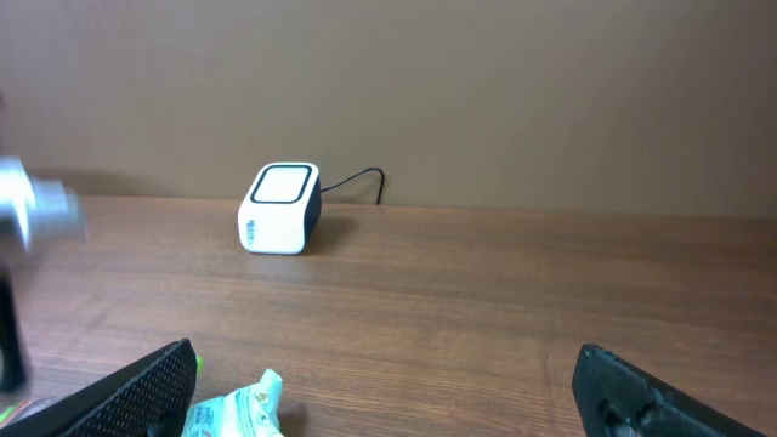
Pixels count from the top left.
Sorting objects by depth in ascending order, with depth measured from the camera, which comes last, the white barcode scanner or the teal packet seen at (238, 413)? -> The white barcode scanner
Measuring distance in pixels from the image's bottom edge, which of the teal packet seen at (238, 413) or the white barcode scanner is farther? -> The white barcode scanner
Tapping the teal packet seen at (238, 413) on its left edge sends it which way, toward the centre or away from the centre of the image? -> Toward the centre
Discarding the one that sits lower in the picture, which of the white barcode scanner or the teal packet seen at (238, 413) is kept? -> The white barcode scanner
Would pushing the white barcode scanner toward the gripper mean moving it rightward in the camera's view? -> Yes
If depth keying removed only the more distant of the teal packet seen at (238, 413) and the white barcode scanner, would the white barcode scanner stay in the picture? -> No
